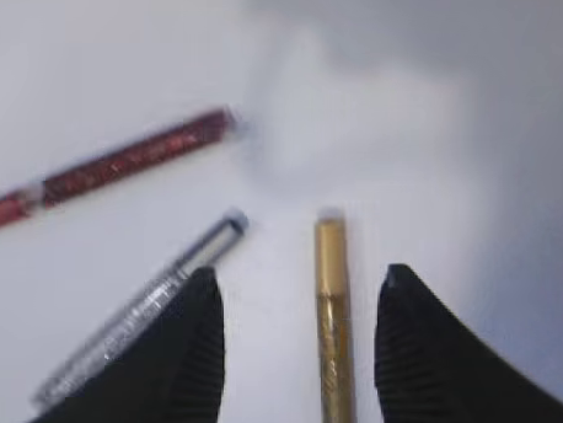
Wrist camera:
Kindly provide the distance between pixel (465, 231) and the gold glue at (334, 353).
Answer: 7.8 centimetres
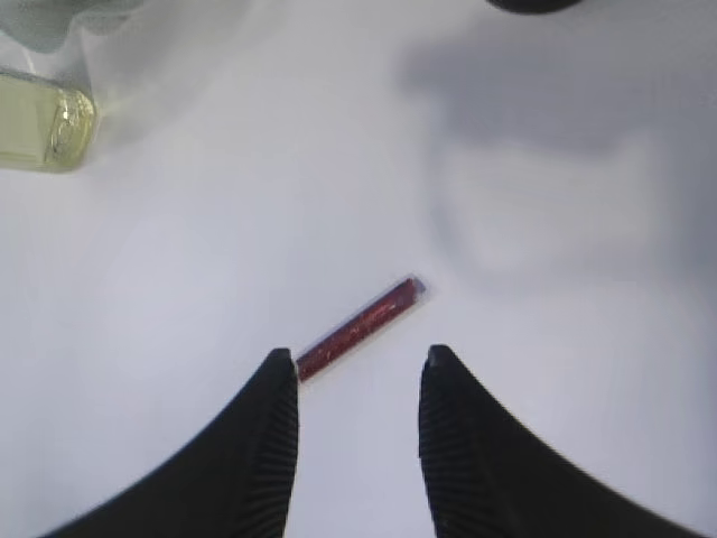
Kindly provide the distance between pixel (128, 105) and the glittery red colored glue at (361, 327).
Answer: 22.0 centimetres
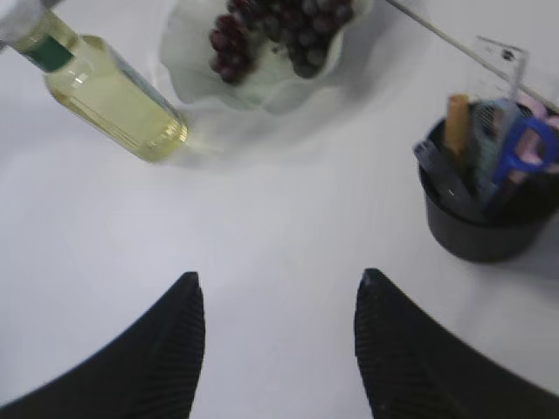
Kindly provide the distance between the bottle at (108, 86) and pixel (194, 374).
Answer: 32.3 centimetres
